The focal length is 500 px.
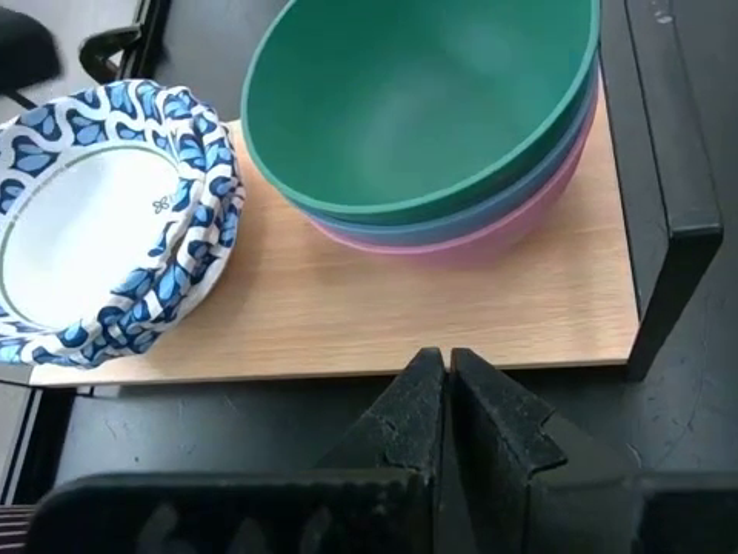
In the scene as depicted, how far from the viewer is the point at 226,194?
28.1cm

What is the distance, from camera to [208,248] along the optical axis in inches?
10.92

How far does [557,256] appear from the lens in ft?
0.85

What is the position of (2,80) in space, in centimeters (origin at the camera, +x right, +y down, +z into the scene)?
(-15.5, -8.3, 22.0)

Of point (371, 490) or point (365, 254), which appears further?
point (365, 254)

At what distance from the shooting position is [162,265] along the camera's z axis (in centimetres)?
26.3

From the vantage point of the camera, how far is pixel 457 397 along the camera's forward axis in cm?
8.9

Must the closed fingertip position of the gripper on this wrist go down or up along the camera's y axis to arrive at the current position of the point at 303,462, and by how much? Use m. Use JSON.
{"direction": "down", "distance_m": 0.097}

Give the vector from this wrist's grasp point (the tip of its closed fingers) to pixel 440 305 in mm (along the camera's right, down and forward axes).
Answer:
(23, -4, 166)

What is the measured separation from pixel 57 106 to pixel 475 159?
28.0 centimetres

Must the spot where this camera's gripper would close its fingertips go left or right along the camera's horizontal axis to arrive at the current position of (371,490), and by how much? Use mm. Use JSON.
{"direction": "left", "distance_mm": 17}

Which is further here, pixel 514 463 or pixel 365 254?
pixel 365 254

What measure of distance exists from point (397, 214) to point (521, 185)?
0.156ft

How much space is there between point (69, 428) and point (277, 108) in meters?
0.32

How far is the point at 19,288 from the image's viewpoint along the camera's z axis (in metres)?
0.32

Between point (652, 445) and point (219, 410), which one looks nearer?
point (652, 445)

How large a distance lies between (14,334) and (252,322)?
0.424 feet

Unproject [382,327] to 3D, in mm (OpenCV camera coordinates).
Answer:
(8, 28, 283)

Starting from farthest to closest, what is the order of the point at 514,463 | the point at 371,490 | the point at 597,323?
the point at 597,323 → the point at 514,463 → the point at 371,490

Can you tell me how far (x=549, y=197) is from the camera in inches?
7.95

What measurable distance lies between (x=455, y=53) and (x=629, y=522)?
10.34 inches

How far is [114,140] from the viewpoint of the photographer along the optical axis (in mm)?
354

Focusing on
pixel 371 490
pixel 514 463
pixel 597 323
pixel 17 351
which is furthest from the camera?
pixel 17 351

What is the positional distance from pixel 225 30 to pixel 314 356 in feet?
1.25

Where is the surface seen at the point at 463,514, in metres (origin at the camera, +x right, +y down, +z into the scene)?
(0.052, 0.131, 0.268)

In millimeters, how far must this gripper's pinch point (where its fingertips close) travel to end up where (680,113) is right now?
86

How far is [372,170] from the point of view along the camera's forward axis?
0.26 m
